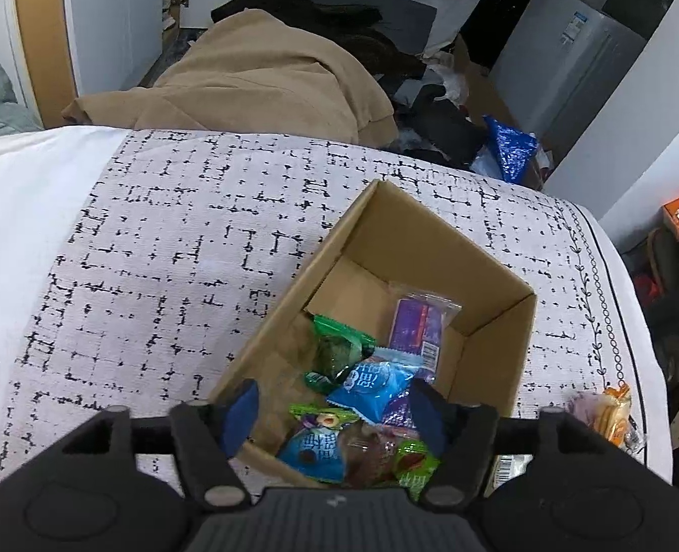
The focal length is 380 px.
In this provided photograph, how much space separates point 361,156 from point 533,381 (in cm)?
30.9

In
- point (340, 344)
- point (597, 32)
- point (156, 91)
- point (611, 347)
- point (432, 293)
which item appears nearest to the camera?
point (340, 344)

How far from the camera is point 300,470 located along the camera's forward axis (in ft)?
0.738

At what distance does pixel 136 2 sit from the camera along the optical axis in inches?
30.60

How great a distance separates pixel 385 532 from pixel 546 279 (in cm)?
42.4

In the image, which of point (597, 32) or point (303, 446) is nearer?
point (303, 446)

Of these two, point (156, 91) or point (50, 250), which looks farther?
point (156, 91)

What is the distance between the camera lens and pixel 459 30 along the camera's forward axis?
58.15 inches

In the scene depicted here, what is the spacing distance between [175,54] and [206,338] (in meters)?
1.509

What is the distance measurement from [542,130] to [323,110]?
0.988 metres

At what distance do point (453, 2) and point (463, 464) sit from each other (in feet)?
6.325

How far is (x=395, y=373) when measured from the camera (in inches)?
9.48

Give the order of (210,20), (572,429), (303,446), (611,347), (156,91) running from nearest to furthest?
(572,429) < (303,446) < (611,347) < (156,91) < (210,20)

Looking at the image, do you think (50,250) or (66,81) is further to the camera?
(66,81)

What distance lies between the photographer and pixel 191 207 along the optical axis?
12.93 inches

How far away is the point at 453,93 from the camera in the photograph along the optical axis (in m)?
1.456

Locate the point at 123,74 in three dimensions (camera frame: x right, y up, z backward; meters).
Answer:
(-0.645, 0.619, -0.879)

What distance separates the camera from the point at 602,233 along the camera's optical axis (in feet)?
1.572

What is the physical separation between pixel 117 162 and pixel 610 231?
103.8 centimetres

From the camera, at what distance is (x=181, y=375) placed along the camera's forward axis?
0.812 feet

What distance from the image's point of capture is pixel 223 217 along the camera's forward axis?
329 mm

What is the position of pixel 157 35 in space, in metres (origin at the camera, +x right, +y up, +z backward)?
(-0.653, 0.887, -1.044)

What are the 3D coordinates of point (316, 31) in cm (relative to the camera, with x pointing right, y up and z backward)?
(-7.6, 86.4, -112.6)
